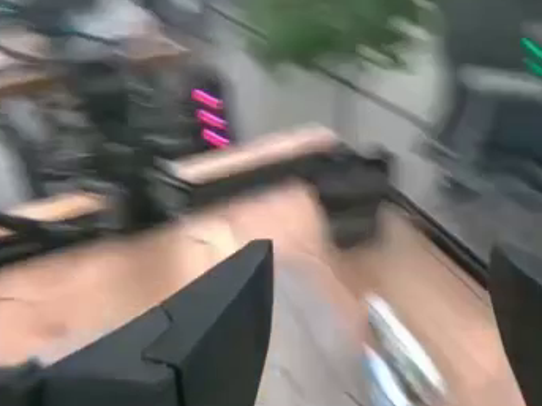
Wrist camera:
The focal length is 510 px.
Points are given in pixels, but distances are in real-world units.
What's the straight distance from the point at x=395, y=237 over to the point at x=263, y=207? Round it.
24 cm
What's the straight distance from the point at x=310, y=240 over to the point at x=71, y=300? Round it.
34 cm
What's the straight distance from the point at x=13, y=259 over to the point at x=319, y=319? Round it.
52 cm
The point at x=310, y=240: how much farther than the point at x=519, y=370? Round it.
67 cm
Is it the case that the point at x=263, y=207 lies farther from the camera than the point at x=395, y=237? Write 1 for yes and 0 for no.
1
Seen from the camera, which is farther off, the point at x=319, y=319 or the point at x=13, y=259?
the point at x=13, y=259
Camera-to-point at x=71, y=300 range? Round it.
73 cm
